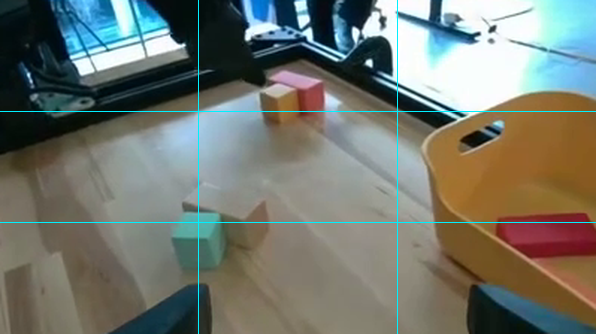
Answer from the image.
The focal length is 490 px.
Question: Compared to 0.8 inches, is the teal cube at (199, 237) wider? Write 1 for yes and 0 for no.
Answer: 1

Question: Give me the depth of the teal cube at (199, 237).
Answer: 13.5 inches

